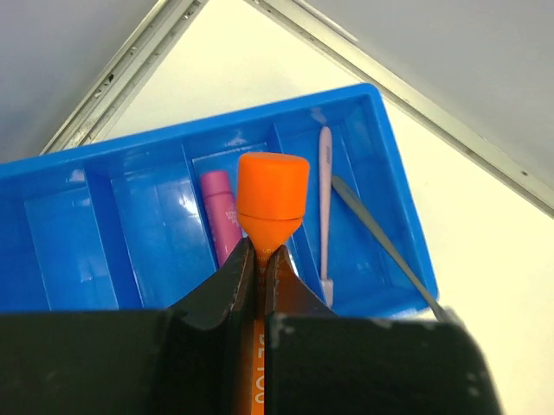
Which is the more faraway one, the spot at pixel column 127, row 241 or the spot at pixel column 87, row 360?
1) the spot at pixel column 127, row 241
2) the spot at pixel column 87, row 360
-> 1
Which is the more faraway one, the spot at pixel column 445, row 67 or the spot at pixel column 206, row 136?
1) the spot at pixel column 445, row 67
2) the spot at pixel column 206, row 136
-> 1
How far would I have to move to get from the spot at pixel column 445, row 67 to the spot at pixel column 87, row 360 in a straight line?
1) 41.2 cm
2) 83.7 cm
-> 1
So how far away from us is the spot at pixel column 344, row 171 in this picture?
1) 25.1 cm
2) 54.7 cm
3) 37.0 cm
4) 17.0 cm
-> 3
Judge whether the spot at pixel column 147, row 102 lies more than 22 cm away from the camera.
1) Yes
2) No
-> 1
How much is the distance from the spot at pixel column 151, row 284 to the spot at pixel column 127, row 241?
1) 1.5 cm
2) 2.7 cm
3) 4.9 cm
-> 3
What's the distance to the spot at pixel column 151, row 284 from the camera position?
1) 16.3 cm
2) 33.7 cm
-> 2
